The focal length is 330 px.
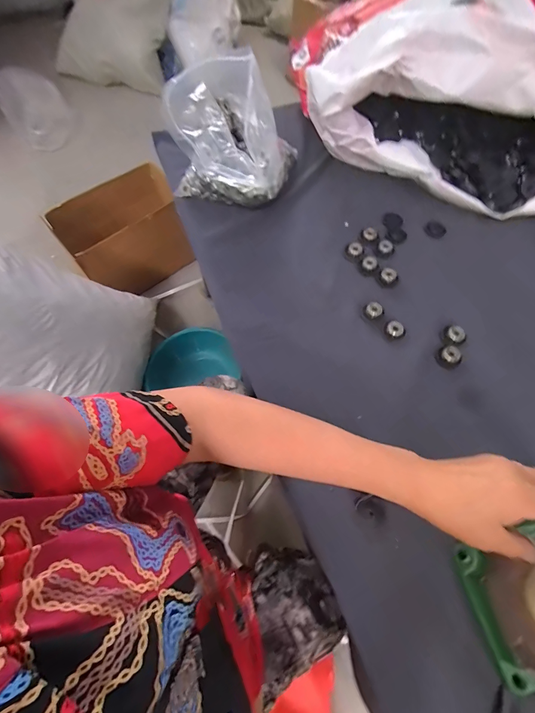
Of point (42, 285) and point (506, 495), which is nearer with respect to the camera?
point (506, 495)

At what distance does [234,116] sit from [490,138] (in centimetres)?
44.7

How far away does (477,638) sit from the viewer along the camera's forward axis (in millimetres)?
330

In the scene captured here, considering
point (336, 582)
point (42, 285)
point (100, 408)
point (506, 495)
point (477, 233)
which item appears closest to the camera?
point (100, 408)

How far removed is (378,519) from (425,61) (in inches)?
23.20

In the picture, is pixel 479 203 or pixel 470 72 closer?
pixel 470 72

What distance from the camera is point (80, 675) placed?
164mm

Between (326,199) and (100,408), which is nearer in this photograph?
(100,408)

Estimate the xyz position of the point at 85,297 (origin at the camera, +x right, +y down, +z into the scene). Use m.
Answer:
(-0.387, -0.126, 0.690)

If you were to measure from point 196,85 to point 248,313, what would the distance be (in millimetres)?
381

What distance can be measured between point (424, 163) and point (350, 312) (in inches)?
11.57

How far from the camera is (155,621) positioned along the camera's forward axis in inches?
7.97

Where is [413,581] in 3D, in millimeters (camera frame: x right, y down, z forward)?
(154, 238, 361)

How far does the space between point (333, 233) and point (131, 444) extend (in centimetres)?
45.3

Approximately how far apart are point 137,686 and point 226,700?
0.385 feet

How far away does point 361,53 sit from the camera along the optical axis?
501mm

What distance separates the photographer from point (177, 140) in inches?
20.45

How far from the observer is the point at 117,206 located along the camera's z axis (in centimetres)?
106.6

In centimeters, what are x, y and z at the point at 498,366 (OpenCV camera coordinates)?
(33.3, 1.5, 49.5)

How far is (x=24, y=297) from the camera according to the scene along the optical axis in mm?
597

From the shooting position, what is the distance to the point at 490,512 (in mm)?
285

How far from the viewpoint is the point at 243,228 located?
0.536 m

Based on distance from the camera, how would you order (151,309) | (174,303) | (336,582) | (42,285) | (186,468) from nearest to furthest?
(336,582) < (186,468) < (42,285) < (151,309) < (174,303)
